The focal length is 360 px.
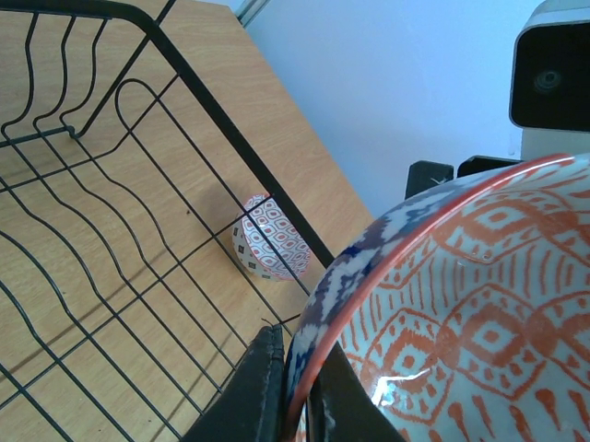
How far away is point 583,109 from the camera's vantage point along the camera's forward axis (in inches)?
5.10

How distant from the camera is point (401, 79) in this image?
0.72 metres

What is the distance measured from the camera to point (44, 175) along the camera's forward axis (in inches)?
12.86

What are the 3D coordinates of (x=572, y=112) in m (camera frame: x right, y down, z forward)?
(0.104, -0.039, 0.132)

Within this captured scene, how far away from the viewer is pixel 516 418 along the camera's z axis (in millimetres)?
120

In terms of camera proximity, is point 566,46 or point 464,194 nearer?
point 464,194

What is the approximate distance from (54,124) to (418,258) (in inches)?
15.35

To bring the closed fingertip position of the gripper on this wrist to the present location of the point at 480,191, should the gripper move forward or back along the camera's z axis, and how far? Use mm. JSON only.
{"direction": "back", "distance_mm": 21}

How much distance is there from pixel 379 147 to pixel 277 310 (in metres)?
0.48

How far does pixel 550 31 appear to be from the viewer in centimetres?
12.0

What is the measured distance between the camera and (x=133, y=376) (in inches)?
12.20

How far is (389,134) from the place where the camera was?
77.7cm

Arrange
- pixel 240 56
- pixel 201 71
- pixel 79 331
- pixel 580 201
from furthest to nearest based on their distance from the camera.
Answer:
pixel 240 56 → pixel 201 71 → pixel 79 331 → pixel 580 201

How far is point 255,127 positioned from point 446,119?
0.39 meters

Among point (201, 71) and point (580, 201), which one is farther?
point (201, 71)

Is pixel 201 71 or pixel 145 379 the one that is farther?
pixel 201 71

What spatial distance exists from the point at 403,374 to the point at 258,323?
1.100 feet

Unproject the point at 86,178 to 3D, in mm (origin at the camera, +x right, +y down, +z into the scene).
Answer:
(-207, -40, 360)

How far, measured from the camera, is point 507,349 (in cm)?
12.3

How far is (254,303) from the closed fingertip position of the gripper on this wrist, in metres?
0.36

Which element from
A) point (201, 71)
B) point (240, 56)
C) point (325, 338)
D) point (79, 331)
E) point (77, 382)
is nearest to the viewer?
point (325, 338)

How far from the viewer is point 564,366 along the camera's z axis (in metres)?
0.12

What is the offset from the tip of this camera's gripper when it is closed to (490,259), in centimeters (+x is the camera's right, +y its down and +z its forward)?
(6.3, -2.1, 2.0)

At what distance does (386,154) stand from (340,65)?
21.3cm

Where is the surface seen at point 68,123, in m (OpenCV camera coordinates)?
(-0.232, -0.098, 0.372)

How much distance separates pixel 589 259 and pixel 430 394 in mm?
65

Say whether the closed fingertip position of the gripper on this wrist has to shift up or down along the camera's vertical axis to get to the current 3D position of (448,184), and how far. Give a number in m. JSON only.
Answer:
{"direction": "up", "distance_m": 0.042}
